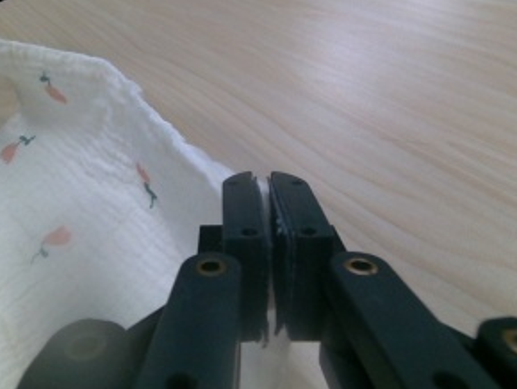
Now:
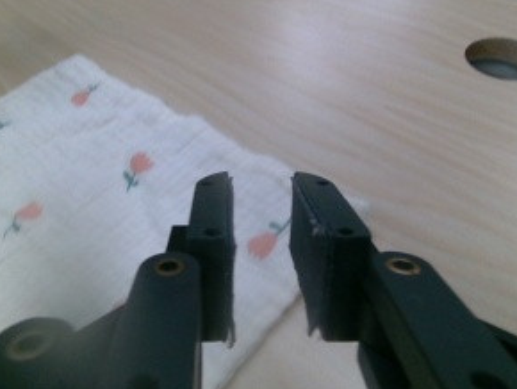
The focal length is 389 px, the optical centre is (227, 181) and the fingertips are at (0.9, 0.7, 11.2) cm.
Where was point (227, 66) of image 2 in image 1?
[270, 90]
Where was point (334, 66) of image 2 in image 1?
[389, 94]
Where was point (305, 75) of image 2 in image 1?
[357, 103]
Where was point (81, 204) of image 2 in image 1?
[108, 228]
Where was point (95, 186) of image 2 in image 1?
[120, 208]
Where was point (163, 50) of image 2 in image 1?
[202, 70]
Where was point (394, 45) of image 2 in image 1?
[458, 72]
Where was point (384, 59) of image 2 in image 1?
[446, 88]
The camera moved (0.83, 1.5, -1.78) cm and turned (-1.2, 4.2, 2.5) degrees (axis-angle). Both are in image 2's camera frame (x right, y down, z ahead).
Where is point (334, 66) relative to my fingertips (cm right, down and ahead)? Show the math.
Match in image 1: (389, 94)
Lens distortion: small
Corrected for the turn = (389, 94) rotated by (1.2, -4.2, -2.5) degrees = (353, 82)
Parallax in x = 353 - 334 = 19 px
Pixels from centre = 353 - 227 = 126 px
Depth = (focal length × move right - pixels from centre × move ahead) / parallax = (389 × 0.83 - 126 × (-1.78)) / 19 = (322.87 - (-224.28)) / 19 = 547.15 / 19 = 28.8 cm
Right of the camera = (x - centre x) × depth / focal length = (334 - 227) × 28.8 / 389 = 7.9 cm
Down from the camera = (y - centre y) × depth / focal length = (66 - 181) × 28.8 / 389 = -8.5 cm
Offset = (right, down, depth) - fingertips = (7.9, -8.5, 28.8) - (0.9, 0.7, 11.2) = (7.0, -9.2, 17.6) cm
Would closing now pinch that exact spot? no
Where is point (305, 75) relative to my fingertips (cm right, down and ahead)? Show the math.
Match in image 1: (357, 103)
Lens distortion: small
Corrected for the turn = (357, 103) rotated by (1.2, -4.2, -2.5) degrees = (323, 91)
Parallax in x = 323 - 305 = 18 px
Pixels from centre = 323 - 227 = 96 px
Depth = (focal length × move right - pixels from centre × move ahead) / parallax = (389 × 0.83 - 96 × (-1.78)) / 18 = (322.87 - (-170.88)) / 18 = 493.75 / 18 = 27.4 cm
Right of the camera = (x - centre x) × depth / focal length = (305 - 227) × 27.4 / 389 = 5.5 cm
Down from the camera = (y - centre y) × depth / focal length = (75 - 181) × 27.4 / 389 = -7.5 cm
Offset = (right, down, depth) - fingertips = (5.5, -7.5, 27.4) - (0.9, 0.7, 11.2) = (4.6, -8.2, 16.2) cm
Would closing now pinch that exact spot? no
